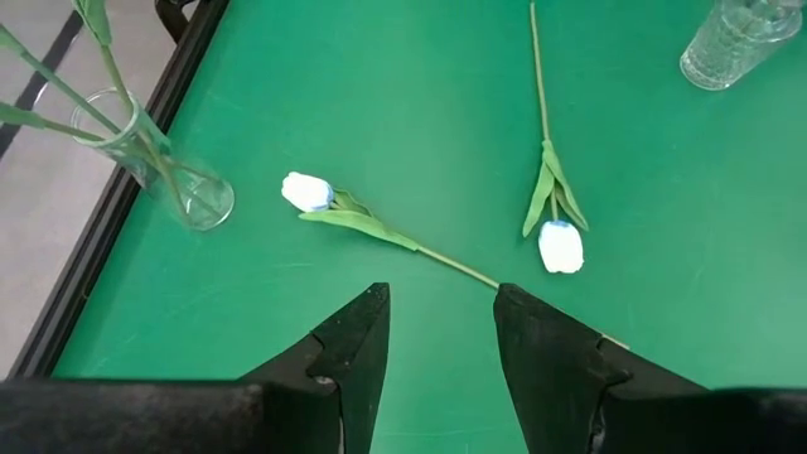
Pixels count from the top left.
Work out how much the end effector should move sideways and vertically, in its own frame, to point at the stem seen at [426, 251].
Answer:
Right by 7 millimetres, down by 94 millimetres
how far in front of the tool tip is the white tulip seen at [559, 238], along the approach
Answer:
Approx. 247 millimetres
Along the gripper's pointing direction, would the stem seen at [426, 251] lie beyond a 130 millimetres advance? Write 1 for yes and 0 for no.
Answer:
1
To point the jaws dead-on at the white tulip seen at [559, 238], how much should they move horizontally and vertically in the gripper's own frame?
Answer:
Right by 126 millimetres, down by 77 millimetres
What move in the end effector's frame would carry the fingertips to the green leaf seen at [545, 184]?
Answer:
Right by 125 millimetres, down by 39 millimetres, forward by 298 millimetres
